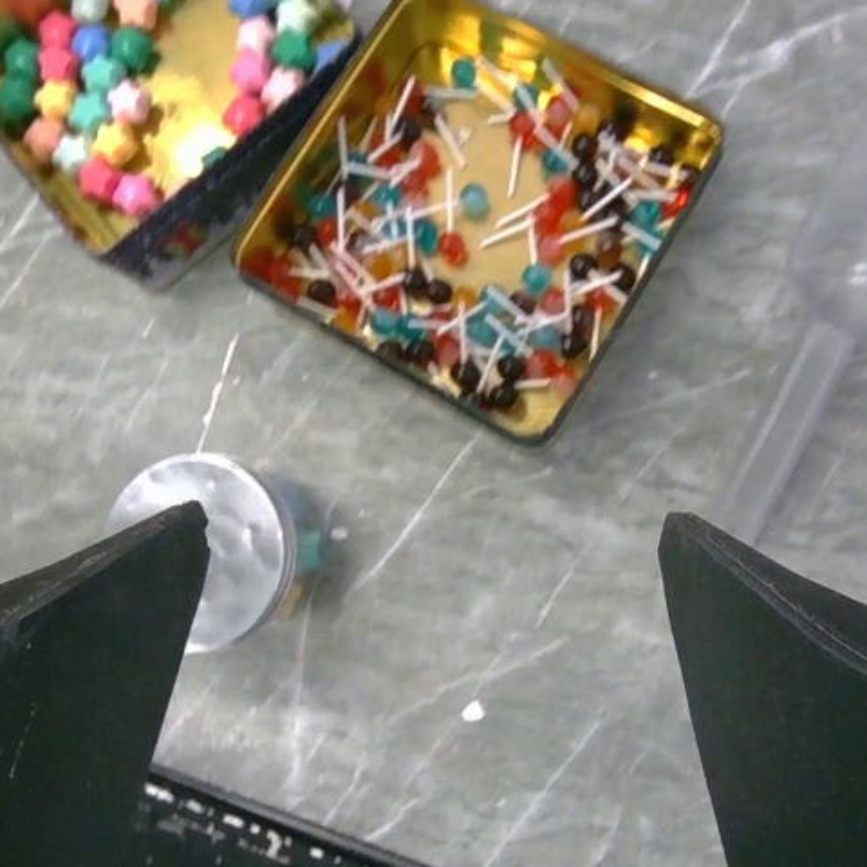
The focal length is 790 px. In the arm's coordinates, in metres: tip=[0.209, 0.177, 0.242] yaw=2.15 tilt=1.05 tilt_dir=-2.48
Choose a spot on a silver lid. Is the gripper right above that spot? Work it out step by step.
Silver lid: pixel (250, 533)
Where the gripper would land: (518, 552)
Gap right in the picture ~ -0.108 m
Gap up in the picture ~ 0.007 m
Picture right, in the arm's axes = (cos(yaw), sin(yaw)) = (cos(2.15), sin(2.15)) = (-0.547, 0.837)
Picture up, in the arm's axes = (-sin(yaw), cos(yaw)) = (-0.837, -0.547)
Move = gap right * picture right + gap up * picture up = -0.108 * (-0.547, 0.837) + 0.007 * (-0.837, -0.547) = (0.053, -0.094) m
New position = tip + move = (0.209, 0.177) + (0.053, -0.094) = (0.262, 0.083) m
Distance to move = sqrt(0.053**2 + (-0.094)**2) = 0.108 m
Lined up (within 0.02 m)? 0.108 >= 0.02, so no
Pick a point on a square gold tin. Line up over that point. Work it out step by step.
Square gold tin: pixel (154, 248)
Where the gripper would land: (518, 552)
Gap right in the picture ~ -0.174 m
Gap up in the picture ~ 0.147 m
Picture right, in the arm's axes = (cos(yaw), sin(yaw)) = (cos(2.15), sin(2.15)) = (-0.547, 0.837)
Picture up, in the arm's axes = (-sin(yaw), cos(yaw)) = (-0.837, -0.547)
Move = gap right * picture right + gap up * picture up = -0.174 * (-0.547, 0.837) + 0.147 * (-0.837, -0.547) = (-0.028, -0.226) m
New position = tip + move = (0.209, 0.177) + (-0.028, -0.226) = (0.181, -0.049) m
Distance to move = sqrt((-0.028)**2 + (-0.226)**2) = 0.228 m
Already lined up (within 0.02 m)? 0.228 >= 0.02, so no
